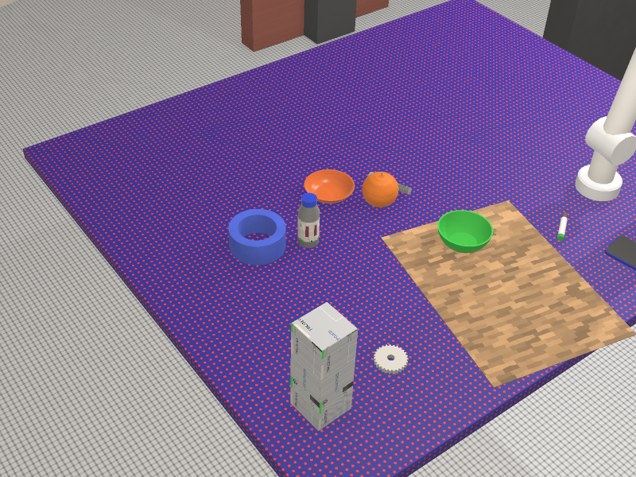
The bowl @ x=464, y=230 lies at roughly 1.75m from the camera.
From the lens, the box @ x=322, y=365 is about 1.28m away.
The real-world distance between the spot at x=4, y=215 and the bowl @ x=464, y=230 is approximately 1.82m.
The Euclidean distance from the gear @ x=388, y=364 to the box @ x=322, y=365 measures 0.24m.
A straight line from the spot at x=370, y=431 to the marker @ x=562, y=226 would be 0.65m long.
